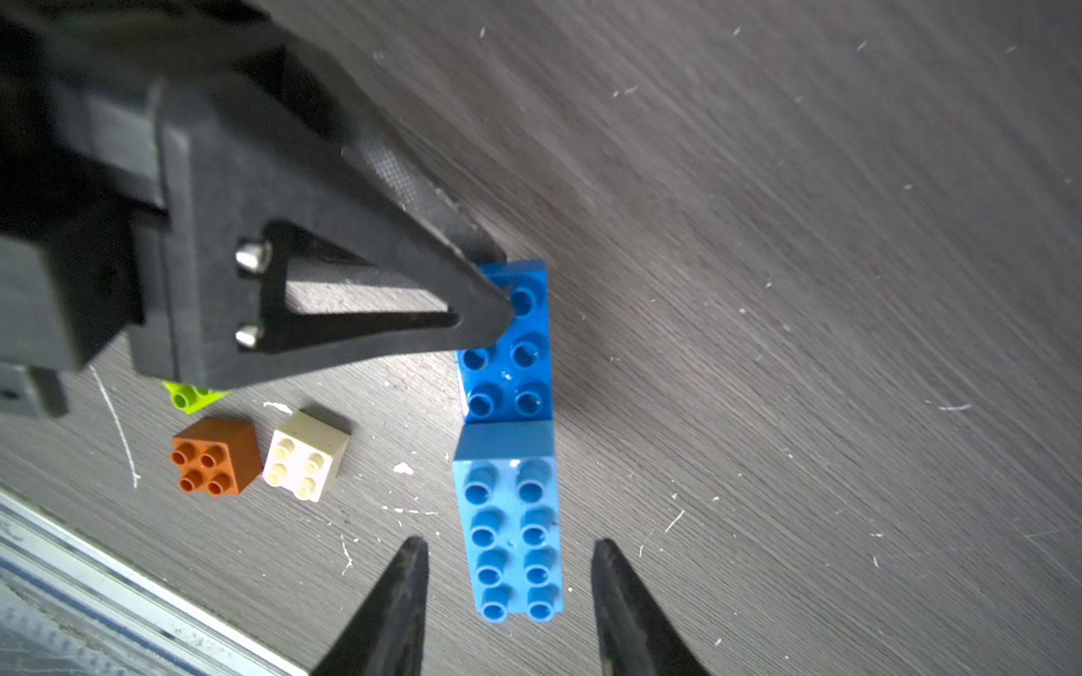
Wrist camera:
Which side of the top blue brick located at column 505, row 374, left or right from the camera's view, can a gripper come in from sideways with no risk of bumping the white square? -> right
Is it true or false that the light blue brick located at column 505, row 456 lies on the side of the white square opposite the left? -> true
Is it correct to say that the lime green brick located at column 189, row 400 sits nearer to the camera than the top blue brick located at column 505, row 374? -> no
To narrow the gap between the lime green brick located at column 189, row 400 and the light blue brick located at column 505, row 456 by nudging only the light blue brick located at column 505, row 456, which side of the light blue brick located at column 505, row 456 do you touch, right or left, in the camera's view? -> right
